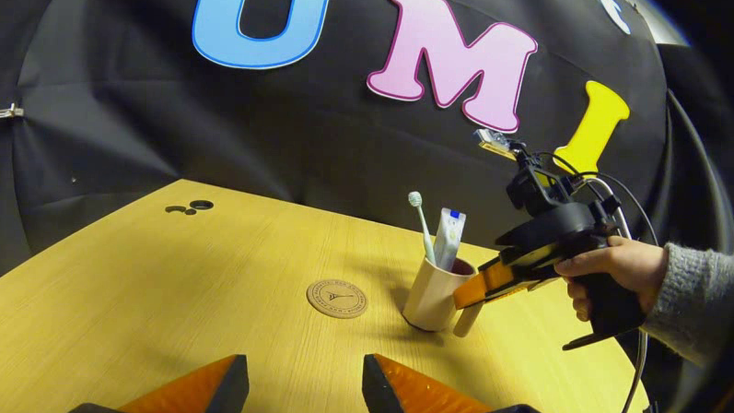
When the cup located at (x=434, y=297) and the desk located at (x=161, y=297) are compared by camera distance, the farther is the cup.
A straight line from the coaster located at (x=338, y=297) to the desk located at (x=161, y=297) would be 24 centimeters long.
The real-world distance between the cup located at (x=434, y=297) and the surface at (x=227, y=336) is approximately 26 centimeters.
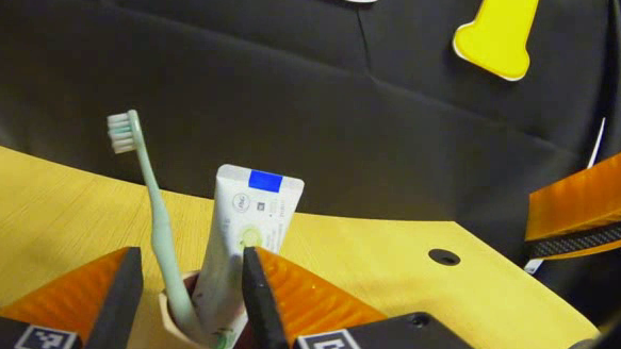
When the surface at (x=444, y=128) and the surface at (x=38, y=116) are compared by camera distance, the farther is the surface at (x=444, y=128).
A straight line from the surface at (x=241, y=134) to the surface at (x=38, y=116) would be 28 centimeters long.
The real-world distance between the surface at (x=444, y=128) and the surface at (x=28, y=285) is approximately 55 centimeters.
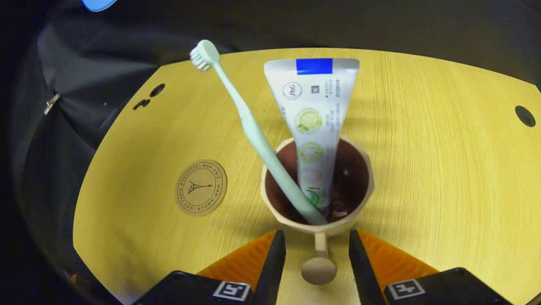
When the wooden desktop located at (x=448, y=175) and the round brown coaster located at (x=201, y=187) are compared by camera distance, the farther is the round brown coaster.
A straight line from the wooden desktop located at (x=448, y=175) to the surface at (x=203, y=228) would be 32 centimeters long.
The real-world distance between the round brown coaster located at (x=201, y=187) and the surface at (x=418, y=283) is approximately 28 centimeters.
